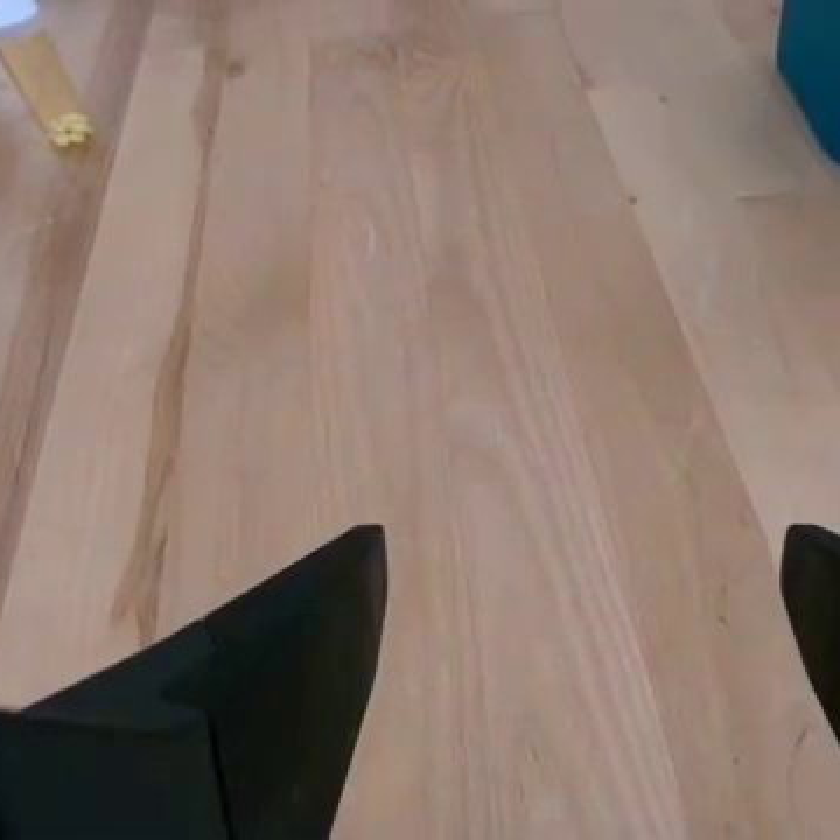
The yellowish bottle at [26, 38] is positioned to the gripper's left.
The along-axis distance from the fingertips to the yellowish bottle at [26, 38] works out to 264 mm.
